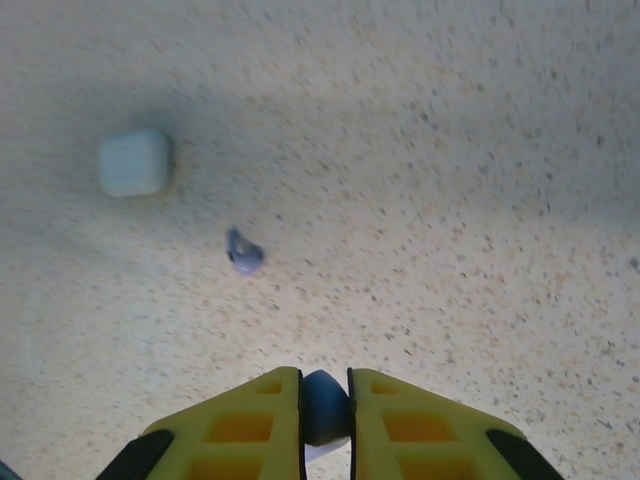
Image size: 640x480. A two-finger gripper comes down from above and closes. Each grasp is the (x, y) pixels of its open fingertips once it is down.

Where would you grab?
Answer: [[137, 208], [149, 121]]

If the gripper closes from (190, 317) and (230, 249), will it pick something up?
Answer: No

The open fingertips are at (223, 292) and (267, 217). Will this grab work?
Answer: Yes

